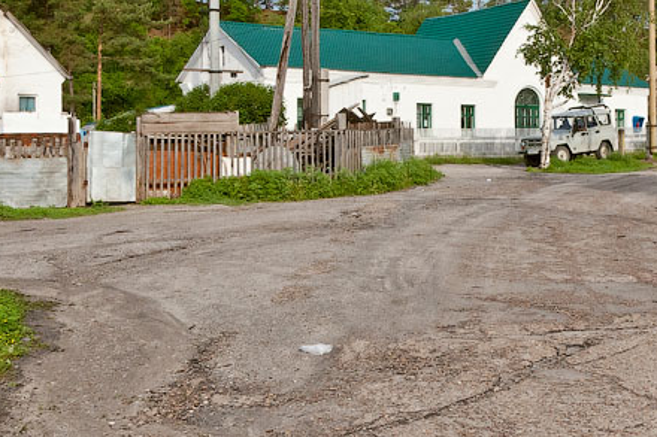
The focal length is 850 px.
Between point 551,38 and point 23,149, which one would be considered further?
point 551,38

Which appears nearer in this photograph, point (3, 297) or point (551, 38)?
point (3, 297)

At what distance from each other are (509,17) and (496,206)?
3107cm

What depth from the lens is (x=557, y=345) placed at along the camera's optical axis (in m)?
6.10

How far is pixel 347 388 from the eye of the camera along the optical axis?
18.0 feet

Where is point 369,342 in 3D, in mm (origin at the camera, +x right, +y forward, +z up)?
(335, 6607, -939)

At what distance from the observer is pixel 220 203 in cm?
1868

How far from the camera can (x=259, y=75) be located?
40.2 meters

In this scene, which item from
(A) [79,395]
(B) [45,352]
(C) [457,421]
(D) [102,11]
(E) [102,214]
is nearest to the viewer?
(C) [457,421]

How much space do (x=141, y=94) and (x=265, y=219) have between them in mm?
43570

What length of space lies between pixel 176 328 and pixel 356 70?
3452 centimetres

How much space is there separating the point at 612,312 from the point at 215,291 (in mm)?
4025

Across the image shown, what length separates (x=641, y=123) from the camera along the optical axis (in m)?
48.4

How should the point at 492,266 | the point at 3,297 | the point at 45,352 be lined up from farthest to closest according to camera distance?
the point at 492,266
the point at 3,297
the point at 45,352

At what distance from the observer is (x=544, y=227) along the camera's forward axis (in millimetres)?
12949

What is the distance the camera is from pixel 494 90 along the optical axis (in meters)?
44.1

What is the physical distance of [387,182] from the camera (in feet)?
69.6

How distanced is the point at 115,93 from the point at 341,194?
128 feet

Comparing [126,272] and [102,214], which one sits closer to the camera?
[126,272]

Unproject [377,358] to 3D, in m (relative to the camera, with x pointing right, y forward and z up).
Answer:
(0.36, 6.12, -0.99)

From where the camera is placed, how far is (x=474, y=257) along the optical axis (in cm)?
1040

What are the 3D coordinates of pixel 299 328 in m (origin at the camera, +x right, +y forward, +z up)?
(-0.21, 7.21, -0.90)

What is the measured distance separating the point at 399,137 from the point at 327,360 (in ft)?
63.1
